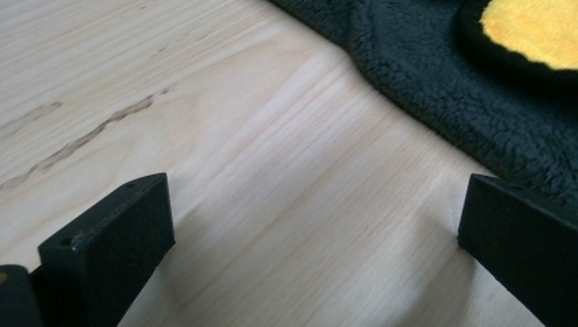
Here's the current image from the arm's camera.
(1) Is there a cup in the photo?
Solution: No, there isn't.
(2) What's the spatial distance between the point at [27, 135] and the cloth near [436, 75]?
Solution: 162 mm
(3) Which is closer to the camera if you compare the point at [562, 256] and the cloth near [436, 75]?
Solution: the point at [562, 256]
(4) how far apart the point at [562, 256] and the point at [259, 305]
Solution: 74 mm
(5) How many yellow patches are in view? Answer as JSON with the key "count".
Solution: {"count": 1}
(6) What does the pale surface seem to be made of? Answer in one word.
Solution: Wood
(7) Need depth of the point at [111, 25] from the camera.
Solution: 143 mm
